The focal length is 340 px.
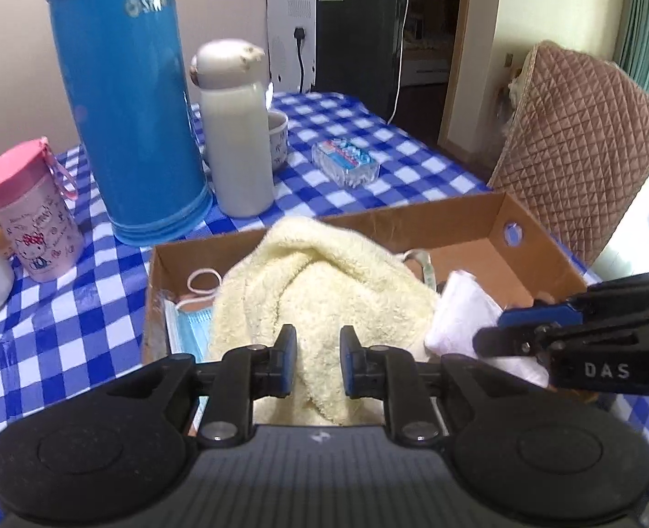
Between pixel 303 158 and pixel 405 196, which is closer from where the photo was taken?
pixel 405 196

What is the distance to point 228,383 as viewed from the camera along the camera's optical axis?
80 millimetres

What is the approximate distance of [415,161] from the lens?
473 millimetres

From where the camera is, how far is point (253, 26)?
86.7cm

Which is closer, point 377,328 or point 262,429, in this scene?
point 262,429

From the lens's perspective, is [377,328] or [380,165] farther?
[380,165]

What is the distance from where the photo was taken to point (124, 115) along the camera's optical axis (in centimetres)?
24.5

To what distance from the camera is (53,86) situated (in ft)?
2.107

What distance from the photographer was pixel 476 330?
198 mm

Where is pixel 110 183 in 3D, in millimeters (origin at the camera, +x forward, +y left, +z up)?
(291, 216, 79)

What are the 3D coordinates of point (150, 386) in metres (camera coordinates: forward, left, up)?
(0.078, 0.046, -0.033)

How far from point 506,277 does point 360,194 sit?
19.6cm

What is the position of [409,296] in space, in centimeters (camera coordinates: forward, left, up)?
(20.3, -5.2, -2.0)

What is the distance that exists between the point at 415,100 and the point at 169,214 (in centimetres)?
286.2

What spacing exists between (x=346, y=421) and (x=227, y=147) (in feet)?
0.876

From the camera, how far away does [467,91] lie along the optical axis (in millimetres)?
1705

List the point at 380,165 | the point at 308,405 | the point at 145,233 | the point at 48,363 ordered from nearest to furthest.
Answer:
the point at 308,405 < the point at 48,363 < the point at 145,233 < the point at 380,165

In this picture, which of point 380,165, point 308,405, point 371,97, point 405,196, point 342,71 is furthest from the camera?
point 371,97

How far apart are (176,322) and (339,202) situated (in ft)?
0.769

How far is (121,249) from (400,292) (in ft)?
0.987

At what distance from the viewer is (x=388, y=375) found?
8.8 cm

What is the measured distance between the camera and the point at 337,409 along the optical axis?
173 mm

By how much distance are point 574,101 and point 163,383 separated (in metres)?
0.963
